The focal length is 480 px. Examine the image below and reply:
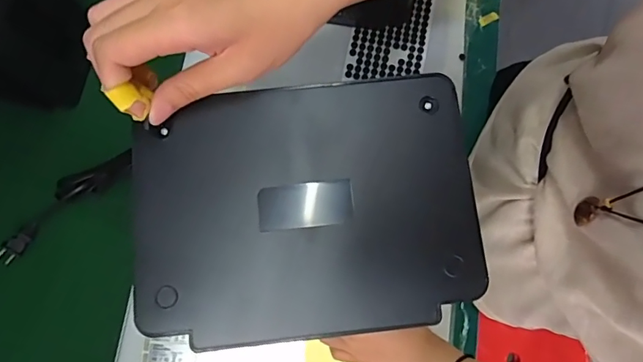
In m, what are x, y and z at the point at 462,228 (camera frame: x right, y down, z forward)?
(0.080, 0.026, 0.270)

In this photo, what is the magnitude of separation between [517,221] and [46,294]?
0.560 m

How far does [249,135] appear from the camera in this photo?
27.7 cm

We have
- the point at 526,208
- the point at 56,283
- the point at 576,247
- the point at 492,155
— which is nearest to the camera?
the point at 576,247

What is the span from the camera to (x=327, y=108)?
28.0 centimetres

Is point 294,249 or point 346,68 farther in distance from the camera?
point 346,68

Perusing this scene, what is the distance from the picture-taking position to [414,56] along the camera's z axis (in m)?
0.656

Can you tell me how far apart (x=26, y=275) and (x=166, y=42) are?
1.707 feet

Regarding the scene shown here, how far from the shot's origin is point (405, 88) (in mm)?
284

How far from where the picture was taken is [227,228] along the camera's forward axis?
0.893 feet

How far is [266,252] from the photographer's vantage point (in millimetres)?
271

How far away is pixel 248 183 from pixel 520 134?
274 millimetres

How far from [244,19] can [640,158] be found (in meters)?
0.231

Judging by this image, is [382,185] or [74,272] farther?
[74,272]

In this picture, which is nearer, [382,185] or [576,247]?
[382,185]

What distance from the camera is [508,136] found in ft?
1.482

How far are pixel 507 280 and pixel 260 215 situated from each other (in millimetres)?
318

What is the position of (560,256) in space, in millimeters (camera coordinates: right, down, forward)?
(169, 53, 338)

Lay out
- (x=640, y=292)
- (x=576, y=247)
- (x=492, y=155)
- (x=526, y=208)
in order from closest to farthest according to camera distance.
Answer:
(x=640, y=292), (x=576, y=247), (x=526, y=208), (x=492, y=155)

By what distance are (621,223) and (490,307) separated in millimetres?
305

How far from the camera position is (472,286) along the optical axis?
26.3cm

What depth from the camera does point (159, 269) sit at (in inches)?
10.57

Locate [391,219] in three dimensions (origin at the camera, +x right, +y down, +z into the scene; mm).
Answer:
(40, 22, 274)
